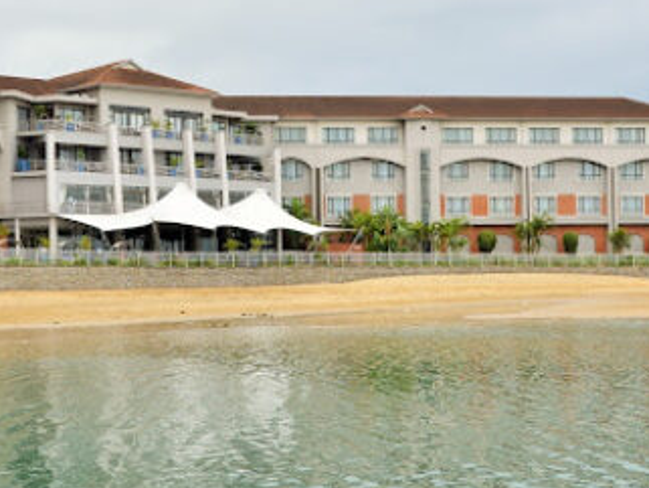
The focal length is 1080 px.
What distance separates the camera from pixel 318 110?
80.6 m

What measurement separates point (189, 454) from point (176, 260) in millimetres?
41120

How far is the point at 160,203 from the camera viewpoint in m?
57.1

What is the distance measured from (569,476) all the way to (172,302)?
3237 cm

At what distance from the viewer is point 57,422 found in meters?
14.9

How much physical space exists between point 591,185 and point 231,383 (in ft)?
224

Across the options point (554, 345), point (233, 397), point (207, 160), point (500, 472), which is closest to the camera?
point (500, 472)

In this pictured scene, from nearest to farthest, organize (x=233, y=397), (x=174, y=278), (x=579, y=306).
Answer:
(x=233, y=397) < (x=579, y=306) < (x=174, y=278)

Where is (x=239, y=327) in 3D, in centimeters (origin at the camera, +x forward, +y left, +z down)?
(3349, 262, 256)

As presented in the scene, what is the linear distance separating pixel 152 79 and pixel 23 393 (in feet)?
183

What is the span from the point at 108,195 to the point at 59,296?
21558mm

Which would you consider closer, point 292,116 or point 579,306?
point 579,306

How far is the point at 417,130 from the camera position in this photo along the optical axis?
265 ft

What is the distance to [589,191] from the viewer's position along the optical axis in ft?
275

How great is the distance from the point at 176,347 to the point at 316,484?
1511cm

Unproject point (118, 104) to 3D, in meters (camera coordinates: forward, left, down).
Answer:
(68.09, 13.07, -8.91)

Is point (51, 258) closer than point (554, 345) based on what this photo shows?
No

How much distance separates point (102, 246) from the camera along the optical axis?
207 ft

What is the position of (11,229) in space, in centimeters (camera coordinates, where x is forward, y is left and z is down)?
(6343, 1877, -86)

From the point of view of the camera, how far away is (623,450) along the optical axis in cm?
1355

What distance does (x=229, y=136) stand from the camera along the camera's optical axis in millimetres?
73861

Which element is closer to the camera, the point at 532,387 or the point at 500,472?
the point at 500,472

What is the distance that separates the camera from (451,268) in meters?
60.3
